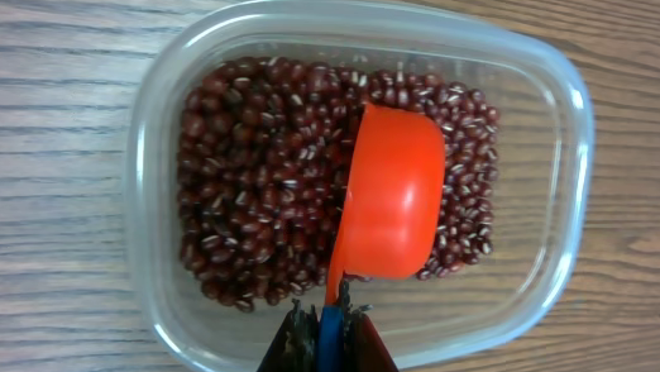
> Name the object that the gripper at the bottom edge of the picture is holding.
It is an orange-red scoop.
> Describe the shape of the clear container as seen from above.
It is a rectangle with rounded corners.
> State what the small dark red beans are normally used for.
They are normally cooked and eaten as food.
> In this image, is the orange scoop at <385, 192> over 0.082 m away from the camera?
yes
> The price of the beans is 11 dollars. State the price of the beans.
The beans cost 11 dollars.
